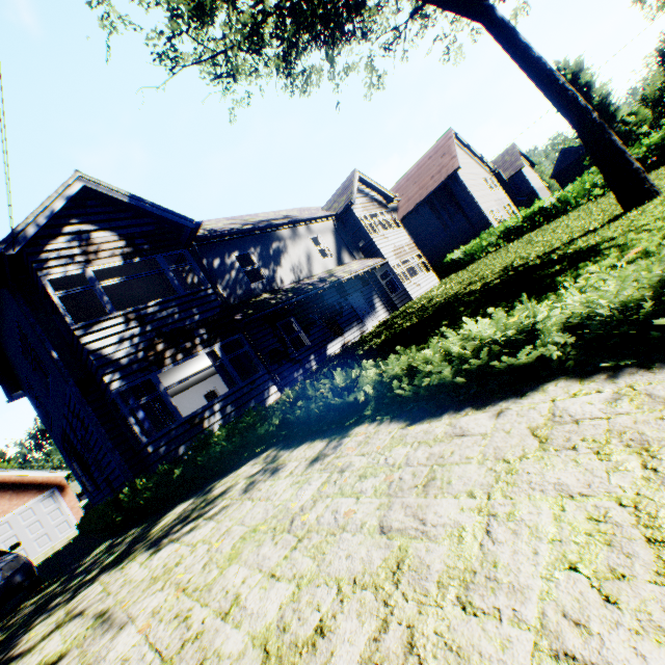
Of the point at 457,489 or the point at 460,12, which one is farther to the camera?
the point at 460,12

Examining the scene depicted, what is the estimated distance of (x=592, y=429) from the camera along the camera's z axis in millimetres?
2184

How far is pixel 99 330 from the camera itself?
8859 mm

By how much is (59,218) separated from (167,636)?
11.0m

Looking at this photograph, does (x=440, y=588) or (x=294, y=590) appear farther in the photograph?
(x=294, y=590)

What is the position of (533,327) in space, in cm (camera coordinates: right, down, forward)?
(201, -5, 333)

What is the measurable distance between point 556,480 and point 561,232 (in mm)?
13766

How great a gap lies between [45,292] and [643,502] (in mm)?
12080

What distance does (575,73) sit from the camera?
36.1 metres

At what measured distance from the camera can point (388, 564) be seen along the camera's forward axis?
2029mm

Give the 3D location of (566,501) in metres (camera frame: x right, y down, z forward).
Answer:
(1.26, 0.91, 1.79)

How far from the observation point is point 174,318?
10.2m

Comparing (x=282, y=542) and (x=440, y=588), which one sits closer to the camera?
(x=440, y=588)

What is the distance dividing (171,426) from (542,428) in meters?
8.88

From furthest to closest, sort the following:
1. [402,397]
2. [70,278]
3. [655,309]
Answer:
[70,278]
[402,397]
[655,309]

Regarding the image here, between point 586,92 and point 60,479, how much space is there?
5957 cm

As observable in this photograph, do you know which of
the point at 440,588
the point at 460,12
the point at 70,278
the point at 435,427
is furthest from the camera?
the point at 70,278

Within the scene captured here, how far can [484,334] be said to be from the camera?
355 centimetres

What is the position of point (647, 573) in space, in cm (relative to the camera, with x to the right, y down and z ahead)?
(123, 94, 130)

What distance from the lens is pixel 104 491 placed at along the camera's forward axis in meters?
11.9

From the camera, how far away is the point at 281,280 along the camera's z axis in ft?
49.9

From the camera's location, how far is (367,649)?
1.60 m

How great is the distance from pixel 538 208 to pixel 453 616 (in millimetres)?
25249
